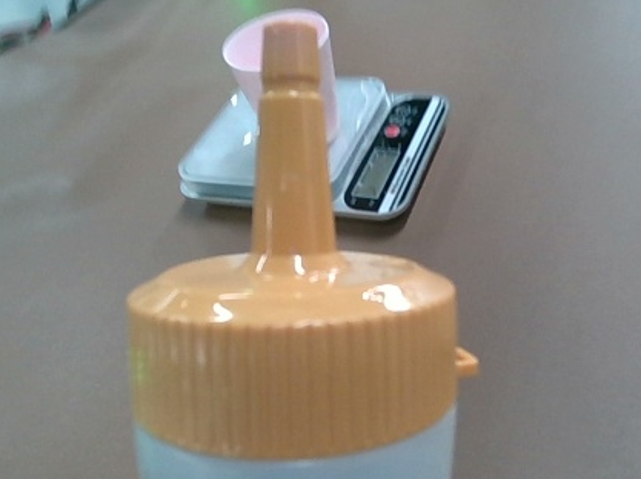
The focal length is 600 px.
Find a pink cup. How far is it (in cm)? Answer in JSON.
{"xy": [243, 45], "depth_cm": 42.9}
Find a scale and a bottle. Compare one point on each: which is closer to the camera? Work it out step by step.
Scale: pixel (380, 155), depth ≈ 46.7 cm
Bottle: pixel (297, 363), depth ≈ 7.3 cm
Depths: 7.3 < 46.7
Answer: bottle
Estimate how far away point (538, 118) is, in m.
0.489
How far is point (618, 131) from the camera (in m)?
0.460
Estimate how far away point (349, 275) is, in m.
0.088
